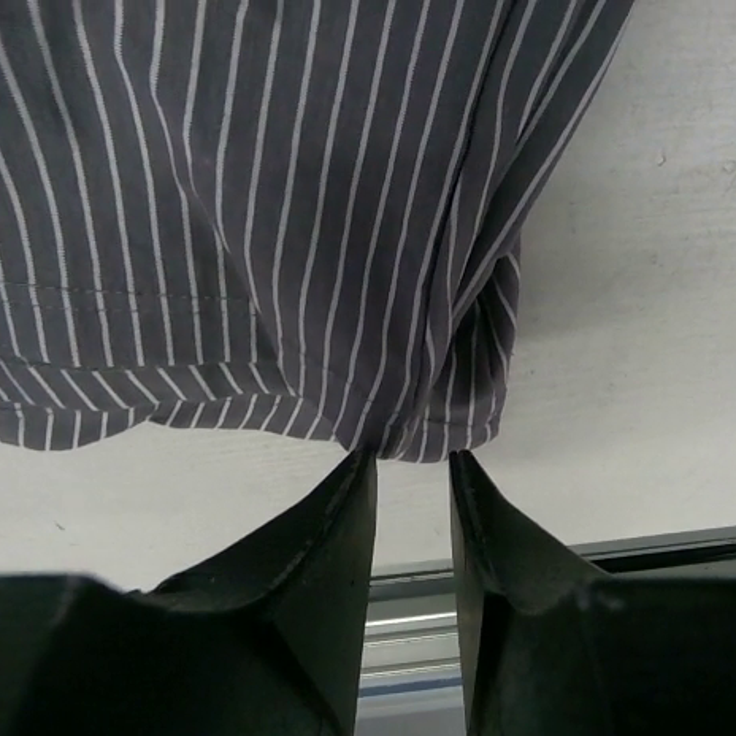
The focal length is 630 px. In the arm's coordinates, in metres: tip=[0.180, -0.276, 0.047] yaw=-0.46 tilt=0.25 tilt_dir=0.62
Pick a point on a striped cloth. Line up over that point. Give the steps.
Striped cloth: pixel (219, 213)
Where the gripper would land: (412, 432)
Gap right in the image ≈ -0.036 m
Gap up in the image ≈ 0.058 m
Image right, in the arm's axes = (cos(yaw), sin(yaw)) = (cos(-0.46), sin(-0.46)) = (0.896, -0.444)
Image up, in the arm's axes = (-sin(yaw), cos(yaw)) = (0.444, 0.896)
Move = gap right × image right + gap up × image up = -0.036 × (0.896, -0.444) + 0.058 × (0.444, 0.896) = (-0.007, 0.068) m
New position = tip + move = (0.180, -0.276) + (-0.007, 0.068) = (0.173, -0.208) m
Distance to move = √((-0.007)² + 0.068²) = 0.068 m
Lined up already (within 0.02 m)? 0.068 ≥ 0.02, so no
